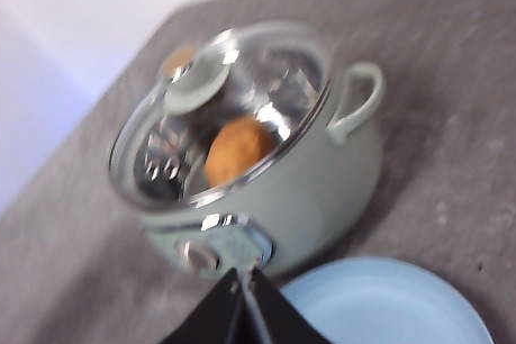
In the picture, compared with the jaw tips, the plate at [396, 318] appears lower.
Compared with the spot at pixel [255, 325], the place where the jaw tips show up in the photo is higher.
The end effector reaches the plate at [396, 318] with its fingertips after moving 0.117 m right, 0.165 m down and 0.208 m forward.
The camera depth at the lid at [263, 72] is 0.533 m.
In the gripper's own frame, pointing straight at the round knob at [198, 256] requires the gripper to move down.
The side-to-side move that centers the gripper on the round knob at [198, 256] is 0.037 m left.
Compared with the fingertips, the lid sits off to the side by 0.022 m right.
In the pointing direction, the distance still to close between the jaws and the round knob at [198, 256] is 0.256 m.
